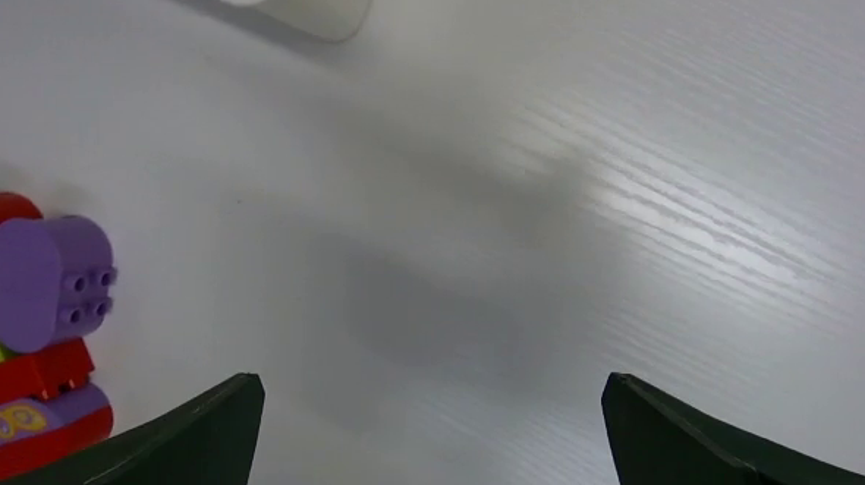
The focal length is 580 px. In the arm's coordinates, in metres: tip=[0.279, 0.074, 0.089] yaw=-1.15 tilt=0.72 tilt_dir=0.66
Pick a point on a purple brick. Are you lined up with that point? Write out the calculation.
Purple brick: at (52, 271)
Going straight down, the gripper lands at: (482, 316)
Offset right in the picture: about -0.189 m
Offset up in the picture: about 0.020 m
Picture right, in the arm's axes = (cos(yaw), sin(yaw)) = (cos(-1.15), sin(-1.15)) = (0.408, -0.913)
Picture up, in the arm's axes = (-sin(yaw), cos(yaw)) = (0.913, 0.408)
Move = offset right * picture right + offset up * picture up = -0.189 * (0.408, -0.913) + 0.020 * (0.913, 0.408) = (-0.059, 0.181) m
Target = tip + move = (0.279, 0.074) + (-0.059, 0.181) = (0.220, 0.255) m
Length of the move = sqrt((-0.059)^2 + 0.181^2) = 0.190 m
Lined up (within 0.02 m)? 0.190 >= 0.02, so no
